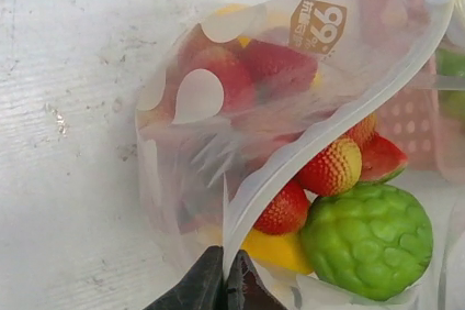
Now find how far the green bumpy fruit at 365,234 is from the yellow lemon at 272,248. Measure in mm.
around 54mm
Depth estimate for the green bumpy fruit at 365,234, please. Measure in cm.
around 24.8cm
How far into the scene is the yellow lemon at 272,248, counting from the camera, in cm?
around 27.1cm
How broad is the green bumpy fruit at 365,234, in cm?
around 6.8cm
